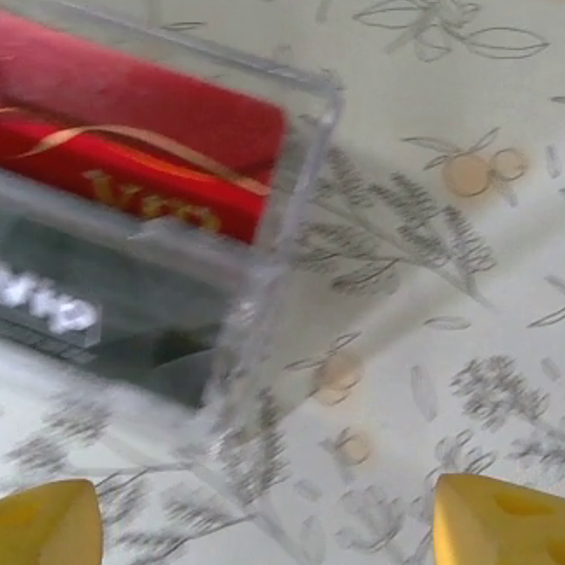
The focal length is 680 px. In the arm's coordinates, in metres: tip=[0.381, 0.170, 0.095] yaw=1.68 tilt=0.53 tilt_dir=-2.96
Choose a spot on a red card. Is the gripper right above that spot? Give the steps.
Red card: at (113, 128)
Spot straight below the gripper: (277, 419)
Offset right in the image: about -0.029 m
Offset up in the image: about 0.064 m
Image right, in the arm's axes = (cos(yaw), sin(yaw)) = (cos(1.68), sin(1.68)) = (-0.109, 0.994)
Image up, in the arm's axes = (-sin(yaw), cos(yaw)) = (-0.994, -0.109)
Move = offset right * image right + offset up * image up = -0.029 * (-0.109, 0.994) + 0.064 * (-0.994, -0.109) = (-0.060, -0.036) m
New position = tip + move = (0.381, 0.170) + (-0.060, -0.036) = (0.321, 0.134) m
Distance to move = sqrt((-0.060)^2 + (-0.036)^2) = 0.070 m
Lined up (within 0.02 m)? 0.070 >= 0.02, so no
